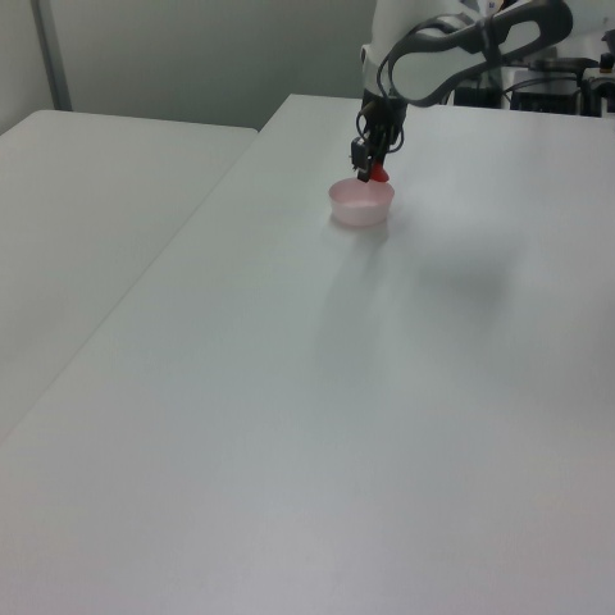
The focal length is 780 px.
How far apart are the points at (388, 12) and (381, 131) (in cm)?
21.6
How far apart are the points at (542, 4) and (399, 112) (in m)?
0.334
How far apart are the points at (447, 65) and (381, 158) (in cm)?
34.6
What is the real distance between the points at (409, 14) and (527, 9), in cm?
20.6
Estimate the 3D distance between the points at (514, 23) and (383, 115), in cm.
30.9
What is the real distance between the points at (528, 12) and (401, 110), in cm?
31.9
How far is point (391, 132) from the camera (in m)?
1.332
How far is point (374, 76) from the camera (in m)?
1.223
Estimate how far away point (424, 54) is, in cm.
106.3
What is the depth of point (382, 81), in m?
1.220
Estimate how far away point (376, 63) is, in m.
1.210
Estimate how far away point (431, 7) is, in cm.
112.7
